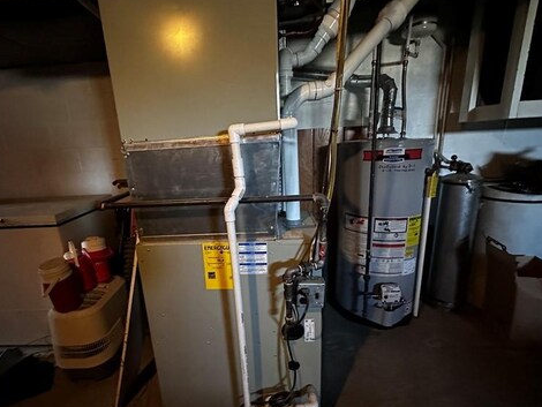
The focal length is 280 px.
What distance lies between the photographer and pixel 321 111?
2335 mm

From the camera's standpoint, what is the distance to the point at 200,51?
3.20 ft

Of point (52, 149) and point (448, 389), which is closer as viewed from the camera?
point (448, 389)

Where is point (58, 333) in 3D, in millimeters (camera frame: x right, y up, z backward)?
(-1112, -679, -1334)

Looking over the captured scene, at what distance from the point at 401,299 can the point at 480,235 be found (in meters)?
0.75

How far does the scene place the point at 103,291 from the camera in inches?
60.0

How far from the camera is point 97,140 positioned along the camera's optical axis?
7.87ft

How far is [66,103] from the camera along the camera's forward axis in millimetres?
2337

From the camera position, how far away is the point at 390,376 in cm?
158

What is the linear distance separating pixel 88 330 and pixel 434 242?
235cm

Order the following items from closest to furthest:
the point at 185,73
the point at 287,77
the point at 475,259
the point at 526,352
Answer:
the point at 185,73 < the point at 287,77 < the point at 526,352 < the point at 475,259

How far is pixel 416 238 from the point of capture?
6.30 ft

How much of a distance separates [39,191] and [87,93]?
3.29 ft

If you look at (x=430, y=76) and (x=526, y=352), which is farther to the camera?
(x=430, y=76)

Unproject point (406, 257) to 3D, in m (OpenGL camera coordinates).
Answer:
(0.87, -0.36, -1.90)

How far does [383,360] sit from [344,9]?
1.78m

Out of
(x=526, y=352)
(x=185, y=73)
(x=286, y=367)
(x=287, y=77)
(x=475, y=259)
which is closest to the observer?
(x=185, y=73)

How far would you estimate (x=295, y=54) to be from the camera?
1562mm

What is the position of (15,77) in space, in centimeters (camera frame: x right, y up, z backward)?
(-216, 105, -232)

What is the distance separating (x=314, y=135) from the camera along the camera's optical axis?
7.75ft

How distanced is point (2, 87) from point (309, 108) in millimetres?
2586

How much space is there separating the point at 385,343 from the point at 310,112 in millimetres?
1759

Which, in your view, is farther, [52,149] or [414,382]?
[52,149]
